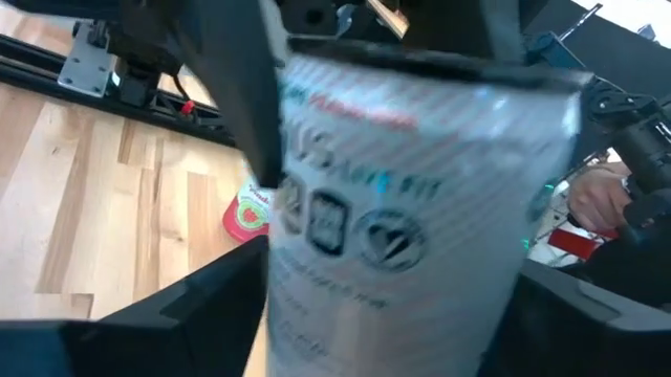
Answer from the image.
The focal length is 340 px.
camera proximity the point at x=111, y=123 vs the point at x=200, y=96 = point at x=111, y=123
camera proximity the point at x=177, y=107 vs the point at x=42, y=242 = point at x=42, y=242
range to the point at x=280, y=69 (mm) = 64
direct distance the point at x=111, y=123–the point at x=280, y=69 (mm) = 518
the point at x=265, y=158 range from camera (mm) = 61
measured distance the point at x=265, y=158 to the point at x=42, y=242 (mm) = 386
